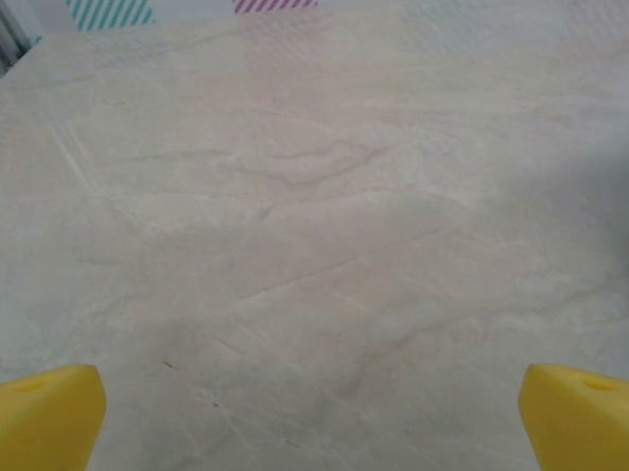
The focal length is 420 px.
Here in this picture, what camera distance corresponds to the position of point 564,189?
212 mm

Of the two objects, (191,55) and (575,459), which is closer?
(575,459)

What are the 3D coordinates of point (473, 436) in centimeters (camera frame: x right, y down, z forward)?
(5.4, 6.8, 14.1)

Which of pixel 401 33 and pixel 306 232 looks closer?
pixel 306 232

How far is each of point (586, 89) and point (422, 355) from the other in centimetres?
22.3

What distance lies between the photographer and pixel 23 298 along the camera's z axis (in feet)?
0.645

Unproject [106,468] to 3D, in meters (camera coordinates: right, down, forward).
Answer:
(-0.073, 0.082, 0.144)

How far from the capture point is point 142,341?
0.176 metres

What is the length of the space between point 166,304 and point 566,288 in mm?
174

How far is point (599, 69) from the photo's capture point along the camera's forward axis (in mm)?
283

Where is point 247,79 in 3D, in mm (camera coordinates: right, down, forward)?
(-52, -121, 320)

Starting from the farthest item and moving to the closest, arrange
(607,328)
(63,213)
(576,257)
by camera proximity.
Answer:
1. (63,213)
2. (576,257)
3. (607,328)

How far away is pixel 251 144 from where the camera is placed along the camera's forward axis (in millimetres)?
262

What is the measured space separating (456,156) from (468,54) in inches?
4.94

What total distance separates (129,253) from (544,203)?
0.210 metres

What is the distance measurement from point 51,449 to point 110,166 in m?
0.220

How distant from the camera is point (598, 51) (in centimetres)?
29.9

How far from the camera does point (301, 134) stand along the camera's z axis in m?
0.265

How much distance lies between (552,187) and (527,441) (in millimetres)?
131

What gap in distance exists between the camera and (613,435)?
0.068 meters

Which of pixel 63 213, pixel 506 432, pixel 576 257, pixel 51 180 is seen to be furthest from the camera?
pixel 51 180

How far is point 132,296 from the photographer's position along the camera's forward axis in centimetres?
19.2

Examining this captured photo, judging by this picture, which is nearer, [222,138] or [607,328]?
[607,328]
